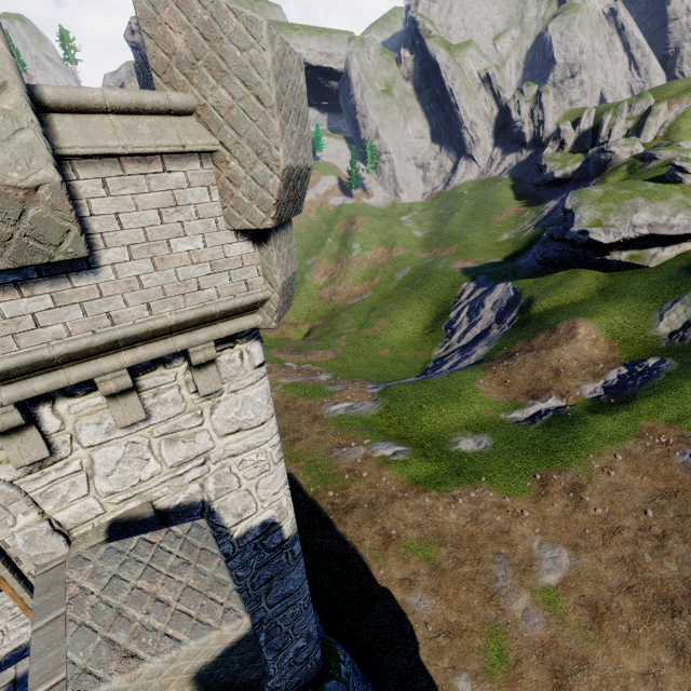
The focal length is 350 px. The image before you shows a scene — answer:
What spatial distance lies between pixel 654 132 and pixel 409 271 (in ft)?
134

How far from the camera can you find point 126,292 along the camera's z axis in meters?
3.58

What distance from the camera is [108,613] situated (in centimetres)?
293

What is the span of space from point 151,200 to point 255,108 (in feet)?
4.47

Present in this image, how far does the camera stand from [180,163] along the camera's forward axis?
11.4 ft

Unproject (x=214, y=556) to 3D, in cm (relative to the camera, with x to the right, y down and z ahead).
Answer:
(-141, 226, 371)

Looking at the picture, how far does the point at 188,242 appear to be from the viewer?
12.4ft

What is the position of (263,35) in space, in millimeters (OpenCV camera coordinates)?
(-731, -2783, 3098)

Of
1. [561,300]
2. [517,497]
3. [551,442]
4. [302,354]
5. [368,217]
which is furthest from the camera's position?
[368,217]

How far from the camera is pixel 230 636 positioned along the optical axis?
3119 millimetres

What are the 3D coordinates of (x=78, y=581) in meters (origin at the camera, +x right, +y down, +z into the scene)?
(-2.41, 2.12, 3.11)

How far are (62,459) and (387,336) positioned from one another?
140ft

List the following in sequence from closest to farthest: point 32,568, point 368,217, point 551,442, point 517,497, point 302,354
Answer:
1. point 32,568
2. point 517,497
3. point 551,442
4. point 302,354
5. point 368,217

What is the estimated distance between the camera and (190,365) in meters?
4.59

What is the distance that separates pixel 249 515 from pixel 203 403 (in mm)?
2655

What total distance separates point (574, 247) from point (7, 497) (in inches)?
1736

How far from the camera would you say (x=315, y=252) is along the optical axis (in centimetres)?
6900

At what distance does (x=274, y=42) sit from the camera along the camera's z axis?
3.25 meters

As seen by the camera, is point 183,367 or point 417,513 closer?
point 183,367

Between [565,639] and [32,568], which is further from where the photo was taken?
[565,639]

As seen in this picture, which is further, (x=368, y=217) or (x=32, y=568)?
(x=368, y=217)

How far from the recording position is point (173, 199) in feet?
11.6

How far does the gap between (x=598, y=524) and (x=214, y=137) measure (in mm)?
20738
